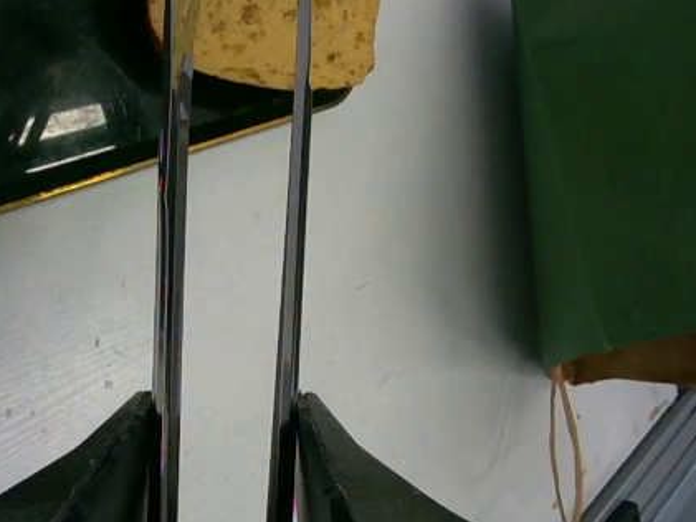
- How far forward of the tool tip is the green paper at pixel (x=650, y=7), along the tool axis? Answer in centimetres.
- Looks like 23 cm.
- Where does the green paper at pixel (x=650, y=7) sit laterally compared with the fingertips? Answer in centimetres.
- 20 cm right to line up with the green paper at pixel (x=650, y=7).
